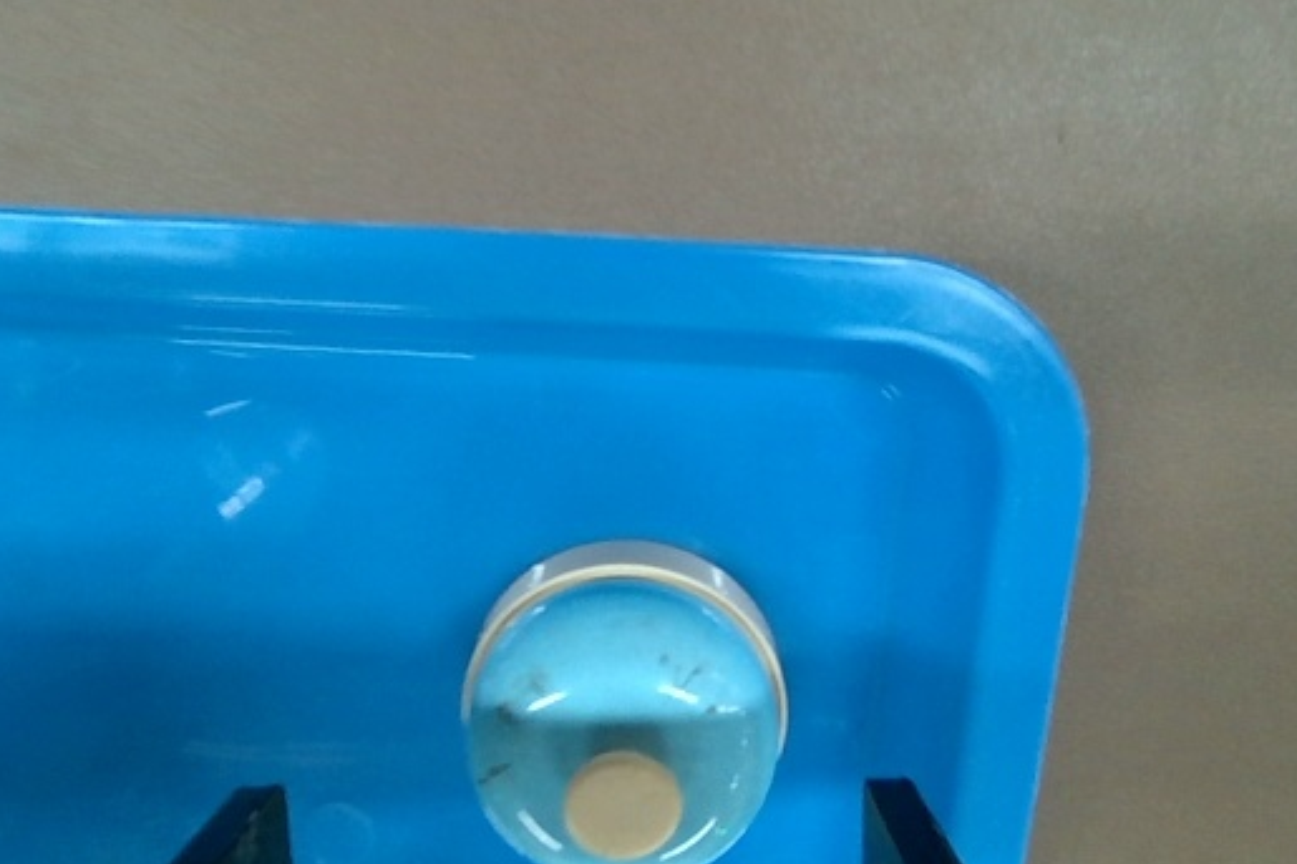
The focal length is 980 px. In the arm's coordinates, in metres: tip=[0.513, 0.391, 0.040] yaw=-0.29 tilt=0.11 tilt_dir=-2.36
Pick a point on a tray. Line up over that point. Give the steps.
Tray: at (190, 492)
Where the gripper would land: (576, 799)
Error right in the picture ~ -0.081 m
Error up in the picture ~ 0.044 m
Picture right, in the arm's axes = (cos(yaw), sin(yaw)) = (cos(-0.29), sin(-0.29)) = (0.958, -0.286)
Picture up, in the arm's axes = (-sin(yaw), cos(yaw)) = (0.286, 0.958)
Move = error right * picture right + error up * picture up = -0.081 * (0.958, -0.286) + 0.044 * (0.286, 0.958) = (-0.065, 0.065) m
Target = tip + move = (0.513, 0.391) + (-0.065, 0.065) = (0.448, 0.456) m
Length of the move = sqrt((-0.065)**2 + 0.065**2) = 0.092 m
Already lined up (within 0.02 m)? 0.092 >= 0.02, so no
